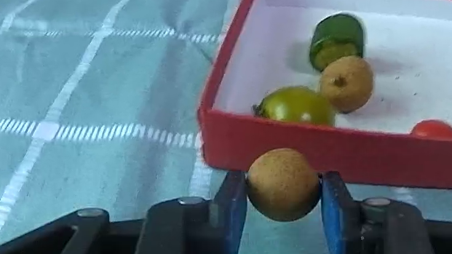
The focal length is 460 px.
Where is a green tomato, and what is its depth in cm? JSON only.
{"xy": [297, 105], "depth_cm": 20.0}
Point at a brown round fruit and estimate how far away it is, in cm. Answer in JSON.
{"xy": [284, 185], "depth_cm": 13.8}
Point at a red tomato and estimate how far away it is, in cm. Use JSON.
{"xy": [436, 130], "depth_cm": 20.0}
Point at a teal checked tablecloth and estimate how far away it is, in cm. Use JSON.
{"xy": [23, 62], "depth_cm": 27.0}
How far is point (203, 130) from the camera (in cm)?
19.4
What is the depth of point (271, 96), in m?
0.205
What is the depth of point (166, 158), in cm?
20.8
